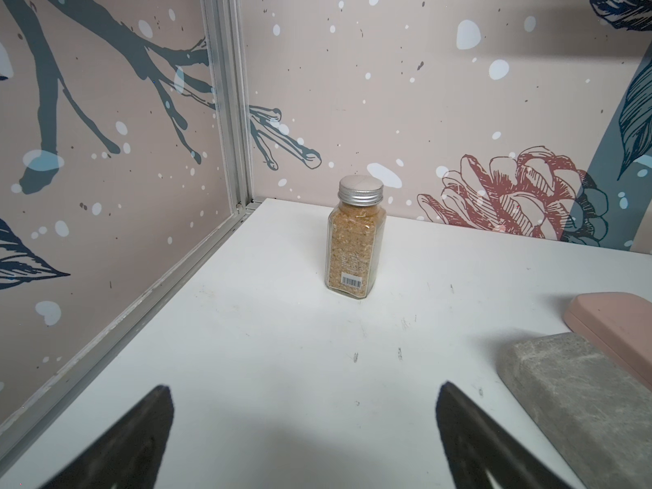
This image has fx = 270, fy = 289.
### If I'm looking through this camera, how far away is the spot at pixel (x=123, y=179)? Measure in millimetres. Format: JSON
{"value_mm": 298}

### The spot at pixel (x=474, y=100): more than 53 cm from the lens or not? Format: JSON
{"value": false}

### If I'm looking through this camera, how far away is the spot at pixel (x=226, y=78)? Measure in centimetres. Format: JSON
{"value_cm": 42.1}

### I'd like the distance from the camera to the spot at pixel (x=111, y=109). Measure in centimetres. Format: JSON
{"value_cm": 27.2}

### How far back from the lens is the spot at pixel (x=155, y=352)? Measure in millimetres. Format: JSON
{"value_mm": 233}

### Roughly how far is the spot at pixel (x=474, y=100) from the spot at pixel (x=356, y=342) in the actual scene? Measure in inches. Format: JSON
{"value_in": 14.6}

